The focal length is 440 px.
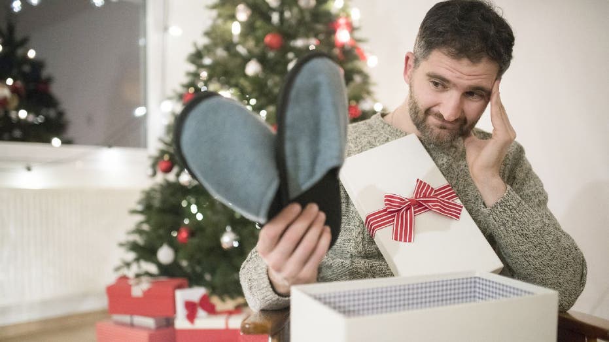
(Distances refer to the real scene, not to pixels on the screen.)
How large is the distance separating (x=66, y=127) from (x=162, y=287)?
1.44 meters

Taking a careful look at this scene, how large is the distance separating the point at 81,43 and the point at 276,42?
62.1 inches

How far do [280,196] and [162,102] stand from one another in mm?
2816

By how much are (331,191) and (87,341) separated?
2.24 metres

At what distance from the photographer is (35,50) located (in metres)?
2.68

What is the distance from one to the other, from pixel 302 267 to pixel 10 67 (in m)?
2.71

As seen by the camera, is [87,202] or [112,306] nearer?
[112,306]

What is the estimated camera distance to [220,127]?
546 millimetres

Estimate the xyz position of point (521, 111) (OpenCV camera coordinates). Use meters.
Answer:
(0.84, -0.23, 1.70)

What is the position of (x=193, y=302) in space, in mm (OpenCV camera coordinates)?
(-479, 570, 1898)

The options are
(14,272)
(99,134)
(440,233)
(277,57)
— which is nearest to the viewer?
(440,233)

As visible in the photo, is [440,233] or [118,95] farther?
[118,95]

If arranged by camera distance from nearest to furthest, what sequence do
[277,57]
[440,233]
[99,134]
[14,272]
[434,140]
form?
1. [440,233]
2. [434,140]
3. [277,57]
4. [14,272]
5. [99,134]

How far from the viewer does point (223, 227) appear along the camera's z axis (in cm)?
207

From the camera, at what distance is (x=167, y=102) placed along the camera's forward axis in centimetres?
279

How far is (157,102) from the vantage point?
3.18 metres

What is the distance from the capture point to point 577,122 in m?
1.54

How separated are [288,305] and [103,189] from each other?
7.41ft

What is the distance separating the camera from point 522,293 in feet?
1.97

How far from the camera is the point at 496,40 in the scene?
1.06 metres

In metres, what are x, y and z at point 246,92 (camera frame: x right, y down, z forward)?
(-0.27, -0.37, 2.07)

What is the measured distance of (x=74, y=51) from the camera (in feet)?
9.26

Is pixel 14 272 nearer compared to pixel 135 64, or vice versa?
pixel 14 272
